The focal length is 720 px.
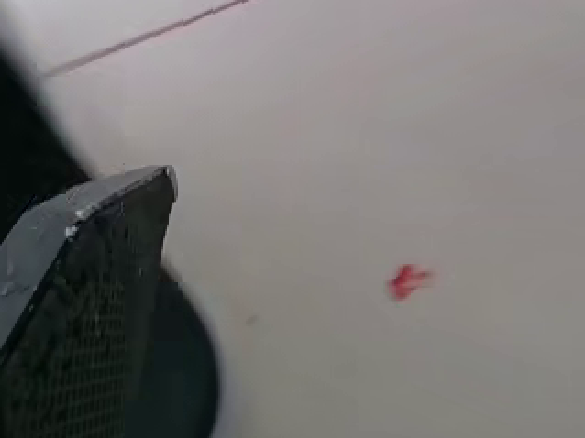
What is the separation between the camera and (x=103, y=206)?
0.080 metres

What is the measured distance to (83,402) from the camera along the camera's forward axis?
0.242 feet

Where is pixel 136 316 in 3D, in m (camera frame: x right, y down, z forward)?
(-0.018, 0.011, 0.087)

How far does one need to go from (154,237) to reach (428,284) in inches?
4.88

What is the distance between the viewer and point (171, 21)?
0.826 ft

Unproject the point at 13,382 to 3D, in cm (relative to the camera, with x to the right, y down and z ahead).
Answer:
(-2.2, 1.3, 6.2)

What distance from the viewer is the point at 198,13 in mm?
257

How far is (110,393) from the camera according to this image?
8.0cm

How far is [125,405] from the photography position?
0.085 m

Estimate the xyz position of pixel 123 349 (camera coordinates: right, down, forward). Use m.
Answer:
(-0.018, 0.014, 0.083)

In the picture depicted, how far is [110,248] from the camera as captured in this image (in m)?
0.080

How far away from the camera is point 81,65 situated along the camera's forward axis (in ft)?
0.770

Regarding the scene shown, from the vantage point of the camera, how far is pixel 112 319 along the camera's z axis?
0.080 meters
